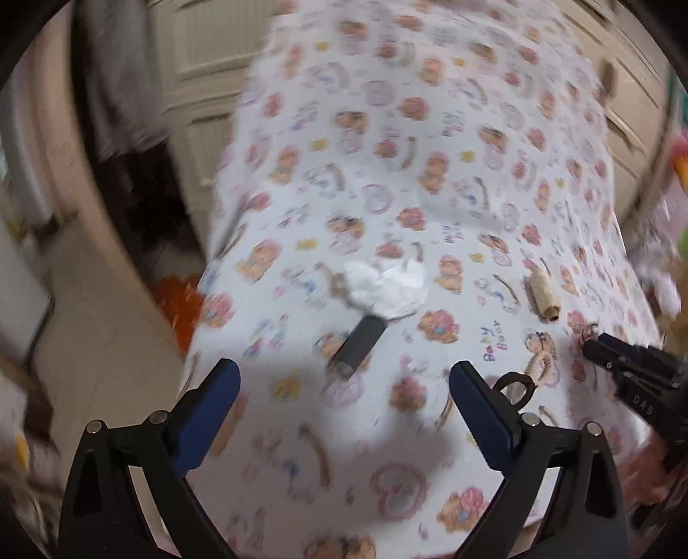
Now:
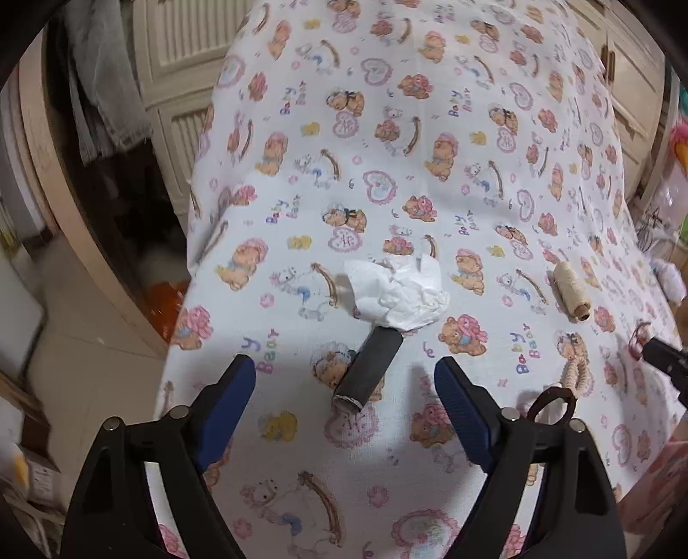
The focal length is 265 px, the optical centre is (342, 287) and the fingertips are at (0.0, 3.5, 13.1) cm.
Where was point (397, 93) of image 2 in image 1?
[397, 114]
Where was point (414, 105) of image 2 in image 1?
[411, 125]
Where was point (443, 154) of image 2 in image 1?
[435, 170]
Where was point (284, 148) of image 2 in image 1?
[295, 161]
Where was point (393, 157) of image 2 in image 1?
[390, 172]
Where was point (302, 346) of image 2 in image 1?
[306, 328]
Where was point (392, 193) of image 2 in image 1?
[388, 204]
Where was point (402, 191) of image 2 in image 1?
[397, 202]
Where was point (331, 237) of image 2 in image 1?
[334, 241]
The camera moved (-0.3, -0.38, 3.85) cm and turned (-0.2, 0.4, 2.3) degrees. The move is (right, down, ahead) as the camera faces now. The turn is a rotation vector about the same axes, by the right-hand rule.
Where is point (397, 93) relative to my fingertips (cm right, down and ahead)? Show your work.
In image 1: (397, 114)
Lens distortion: too large to triangulate
Depth ≈ 20.4 cm
Right of the camera ≈ 5.4 cm
Down from the camera ≈ -18.9 cm
Offset = (right, down, depth) − fingertips = (5.4, -18.9, 20.4) − (0.0, 3.5, 13.1) = (5.4, -22.4, 7.3) cm
Would the fingertips close on that exact spot? no
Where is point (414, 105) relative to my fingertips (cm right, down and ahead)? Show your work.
In image 1: (411, 125)
Lens distortion: too large to triangulate
Depth ≈ 20.5 cm
Right of the camera ≈ 7.0 cm
Down from the camera ≈ -17.6 cm
Offset = (right, down, depth) − fingertips = (7.0, -17.6, 20.5) − (0.0, 3.5, 13.1) = (7.0, -21.1, 7.4) cm
Would the fingertips close on that exact spot? no
